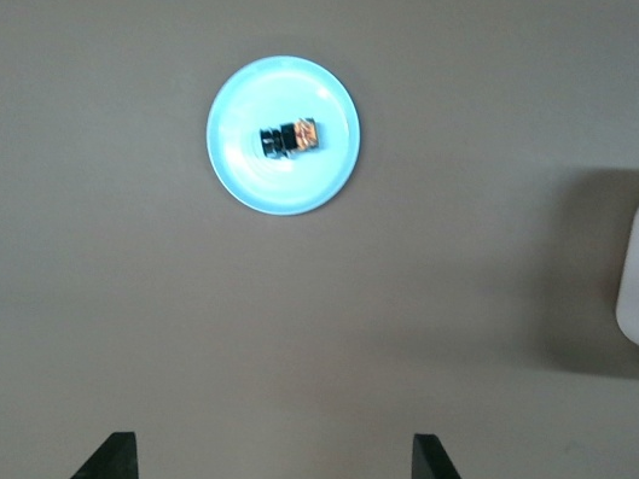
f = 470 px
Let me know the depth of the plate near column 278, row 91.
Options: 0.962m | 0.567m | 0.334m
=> 0.567m
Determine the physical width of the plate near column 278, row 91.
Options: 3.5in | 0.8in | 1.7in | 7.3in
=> 7.3in
